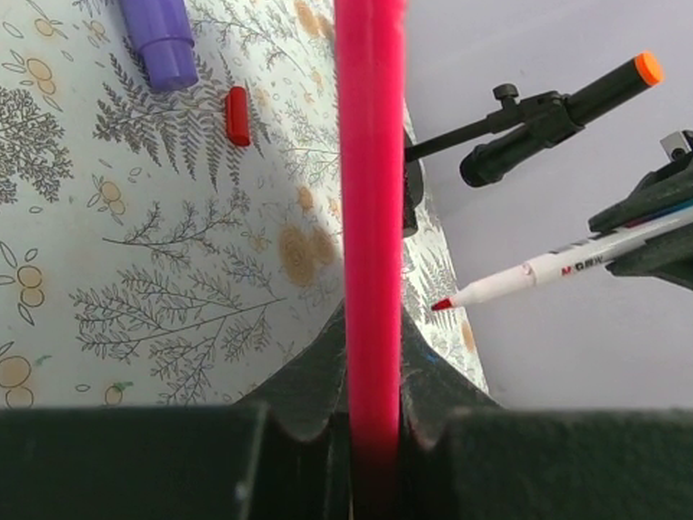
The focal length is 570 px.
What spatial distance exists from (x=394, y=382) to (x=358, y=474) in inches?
0.59

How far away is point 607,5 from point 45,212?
0.70 m

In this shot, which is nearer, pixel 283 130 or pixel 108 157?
pixel 108 157

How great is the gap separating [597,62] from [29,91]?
659 mm

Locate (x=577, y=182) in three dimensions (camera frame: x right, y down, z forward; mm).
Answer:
(295, -99, 702)

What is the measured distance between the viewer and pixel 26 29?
0.826 feet

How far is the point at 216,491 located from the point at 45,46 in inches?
10.92

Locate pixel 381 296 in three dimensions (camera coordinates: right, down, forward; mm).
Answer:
(4, 4, 64)

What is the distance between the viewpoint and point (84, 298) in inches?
9.47

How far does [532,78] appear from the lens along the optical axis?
2.374 ft

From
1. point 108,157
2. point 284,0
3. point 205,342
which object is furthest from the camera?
point 284,0

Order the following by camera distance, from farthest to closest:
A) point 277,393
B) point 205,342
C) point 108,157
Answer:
point 205,342
point 108,157
point 277,393

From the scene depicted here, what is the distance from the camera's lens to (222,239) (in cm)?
33.1

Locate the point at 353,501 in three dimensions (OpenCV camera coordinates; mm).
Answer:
(1, 34, 79)

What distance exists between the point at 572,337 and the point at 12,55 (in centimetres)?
66.0

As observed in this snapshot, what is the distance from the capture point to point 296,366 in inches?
3.84

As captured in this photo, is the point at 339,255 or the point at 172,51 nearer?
the point at 172,51

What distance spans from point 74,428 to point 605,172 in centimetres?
74.6

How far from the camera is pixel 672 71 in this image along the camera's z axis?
0.65m

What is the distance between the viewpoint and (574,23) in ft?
2.29

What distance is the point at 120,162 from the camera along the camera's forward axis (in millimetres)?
278

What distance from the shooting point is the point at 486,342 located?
2.474ft

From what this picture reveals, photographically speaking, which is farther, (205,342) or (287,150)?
(287,150)
